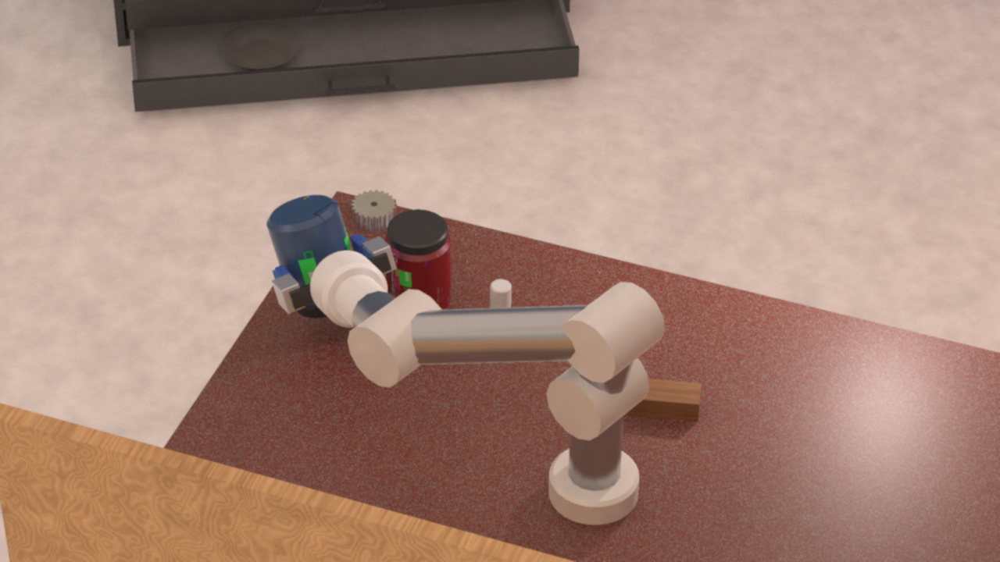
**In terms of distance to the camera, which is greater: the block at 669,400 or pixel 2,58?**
pixel 2,58

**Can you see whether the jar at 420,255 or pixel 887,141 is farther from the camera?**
pixel 887,141

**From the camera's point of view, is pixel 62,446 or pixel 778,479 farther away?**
pixel 778,479

